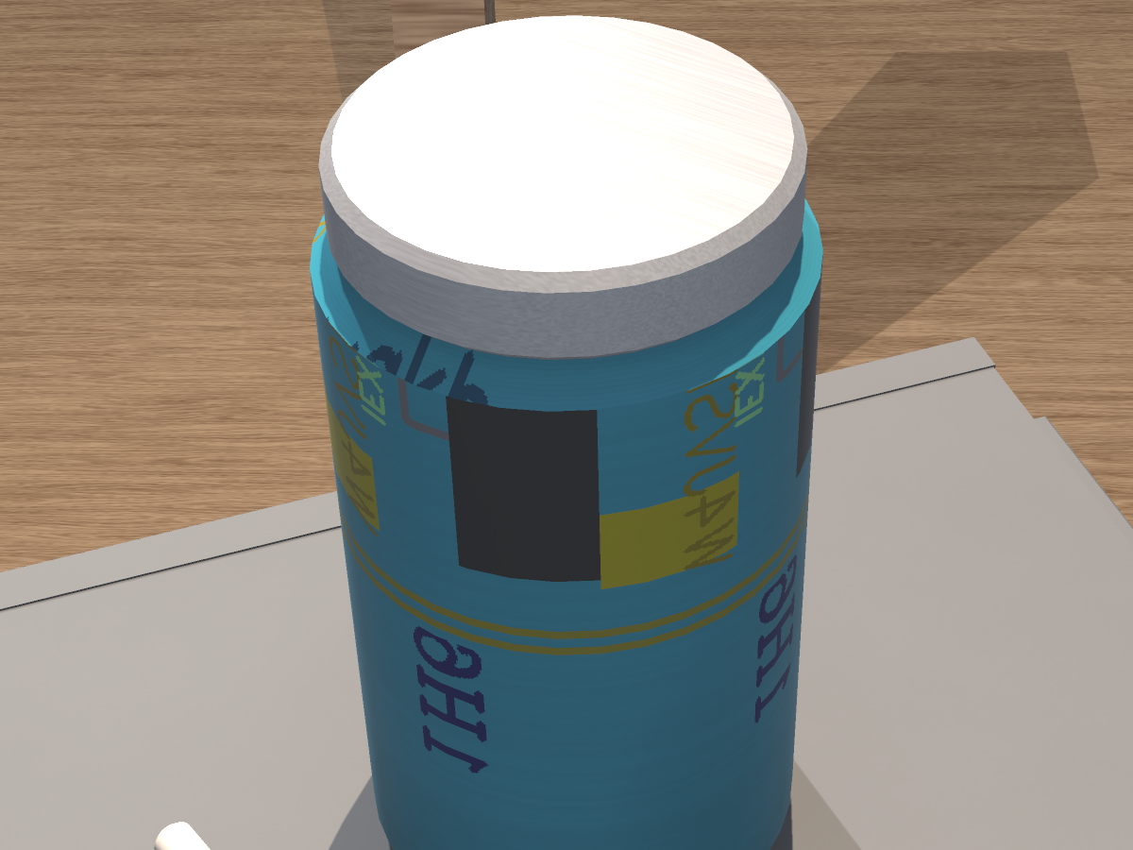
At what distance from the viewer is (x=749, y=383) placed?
0.322 m

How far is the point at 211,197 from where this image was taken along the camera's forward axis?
9.468 ft

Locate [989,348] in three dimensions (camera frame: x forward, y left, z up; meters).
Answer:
(2.614, -0.486, 0.087)

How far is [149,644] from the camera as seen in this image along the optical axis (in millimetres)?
454

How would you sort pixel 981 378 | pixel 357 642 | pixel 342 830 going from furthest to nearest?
pixel 981 378
pixel 342 830
pixel 357 642

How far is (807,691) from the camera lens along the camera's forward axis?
0.440 m

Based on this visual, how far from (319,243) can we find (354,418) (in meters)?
0.028

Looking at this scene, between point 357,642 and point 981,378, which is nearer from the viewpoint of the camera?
point 357,642

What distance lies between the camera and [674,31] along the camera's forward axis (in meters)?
0.349

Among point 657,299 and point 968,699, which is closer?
point 657,299

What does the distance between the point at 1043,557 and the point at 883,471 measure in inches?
1.59

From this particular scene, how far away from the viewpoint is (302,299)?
2718 mm

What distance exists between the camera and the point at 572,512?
325mm

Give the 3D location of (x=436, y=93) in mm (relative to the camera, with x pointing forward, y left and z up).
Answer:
(338, 19, 49)

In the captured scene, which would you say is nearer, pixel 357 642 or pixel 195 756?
pixel 357 642

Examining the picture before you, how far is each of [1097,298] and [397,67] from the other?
2.427 metres

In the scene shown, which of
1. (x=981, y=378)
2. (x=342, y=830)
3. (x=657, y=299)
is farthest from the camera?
(x=981, y=378)

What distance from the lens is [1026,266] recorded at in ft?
8.960

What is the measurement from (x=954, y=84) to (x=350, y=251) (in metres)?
2.812

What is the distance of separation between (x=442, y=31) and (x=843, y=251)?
966 mm

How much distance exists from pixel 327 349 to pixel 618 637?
0.061 meters

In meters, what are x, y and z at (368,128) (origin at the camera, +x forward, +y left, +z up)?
(0.331, 0.029, 0.043)

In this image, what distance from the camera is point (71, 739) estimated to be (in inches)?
17.13
